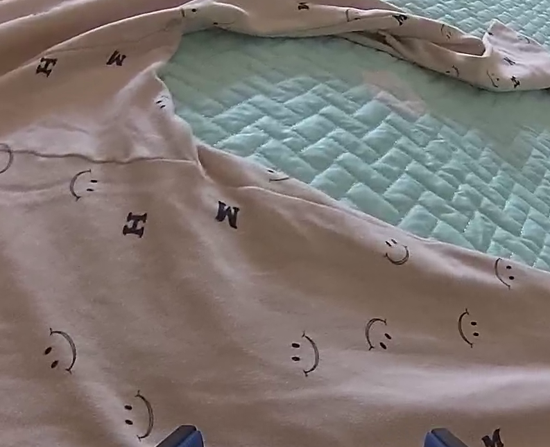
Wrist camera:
what's the real distance the point at x=128, y=305 to the point at x=175, y=104
Answer:
12.5 centimeters.
what's the real distance the point at x=433, y=221 to the point at x=260, y=271
Answer:
11.1 centimeters.
what's the real distance the point at x=250, y=103 to the point at x=39, y=237
Answer:
14.4 centimeters.
Estimate depth: the point at x=433, y=221.
Answer:
27.1 centimeters.
Tell me the distance from the viewpoint to the point at x=250, y=103.
Answer:
29.0 centimeters.
